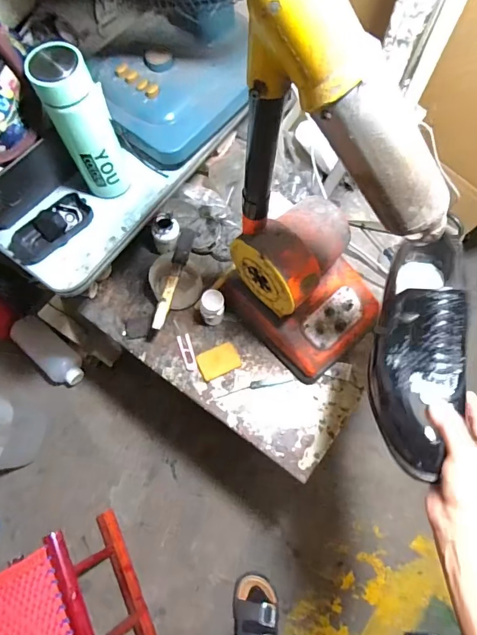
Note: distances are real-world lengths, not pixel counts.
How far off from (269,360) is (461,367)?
359 mm

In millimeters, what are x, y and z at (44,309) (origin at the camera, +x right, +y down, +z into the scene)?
(-358, -14, 736)

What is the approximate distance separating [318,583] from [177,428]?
489 millimetres

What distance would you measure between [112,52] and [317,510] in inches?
40.27

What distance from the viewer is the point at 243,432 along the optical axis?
67.1 centimetres

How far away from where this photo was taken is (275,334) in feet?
2.174

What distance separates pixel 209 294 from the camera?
0.662 m

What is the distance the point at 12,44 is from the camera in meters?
0.443

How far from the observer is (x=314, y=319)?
0.647 m

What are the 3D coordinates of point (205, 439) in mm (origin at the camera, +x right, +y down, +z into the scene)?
(-84, 317, 1025)

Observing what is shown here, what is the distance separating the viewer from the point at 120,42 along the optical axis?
2.036 ft

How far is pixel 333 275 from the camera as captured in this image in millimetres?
663

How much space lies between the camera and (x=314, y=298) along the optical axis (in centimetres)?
65.1

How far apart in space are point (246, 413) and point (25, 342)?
63.0cm

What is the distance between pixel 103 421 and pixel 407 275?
842 millimetres

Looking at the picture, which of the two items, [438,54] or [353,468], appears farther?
[353,468]

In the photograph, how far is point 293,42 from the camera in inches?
10.53

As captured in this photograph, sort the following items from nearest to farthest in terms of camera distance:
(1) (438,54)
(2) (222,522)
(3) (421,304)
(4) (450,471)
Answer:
(4) (450,471), (3) (421,304), (1) (438,54), (2) (222,522)

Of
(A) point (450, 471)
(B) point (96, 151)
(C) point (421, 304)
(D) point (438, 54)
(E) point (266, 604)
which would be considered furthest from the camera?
(E) point (266, 604)

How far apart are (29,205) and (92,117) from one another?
17.6 cm

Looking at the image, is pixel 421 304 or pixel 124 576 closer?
pixel 421 304

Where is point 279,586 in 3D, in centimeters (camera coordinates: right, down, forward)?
(9.6, 62.7, 91.9)

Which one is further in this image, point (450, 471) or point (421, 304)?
point (421, 304)
